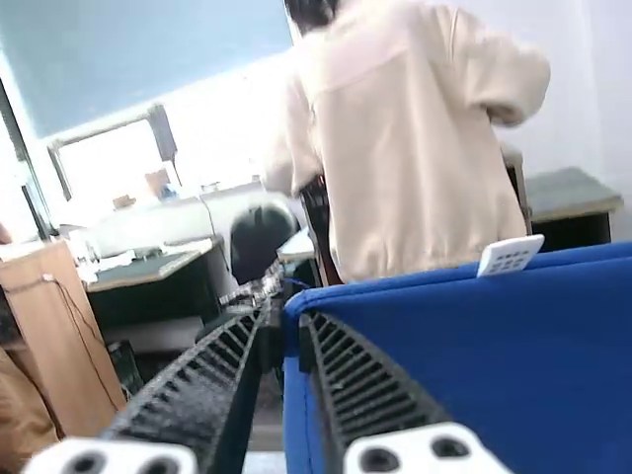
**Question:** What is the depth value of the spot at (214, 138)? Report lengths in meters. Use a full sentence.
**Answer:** In this image, the depth of the spot at (214, 138) is roughly 2.405 meters.

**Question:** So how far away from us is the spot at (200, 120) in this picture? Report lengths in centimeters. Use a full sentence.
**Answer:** Relative to the camera, the spot at (200, 120) sits at a depth of 241.5 centimeters.

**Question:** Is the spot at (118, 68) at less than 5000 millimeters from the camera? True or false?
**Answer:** true

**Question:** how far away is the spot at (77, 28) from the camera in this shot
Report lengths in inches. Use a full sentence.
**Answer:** The spot at (77, 28) sits 98.6 inches from the camera.

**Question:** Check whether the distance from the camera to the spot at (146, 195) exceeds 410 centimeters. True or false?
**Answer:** false

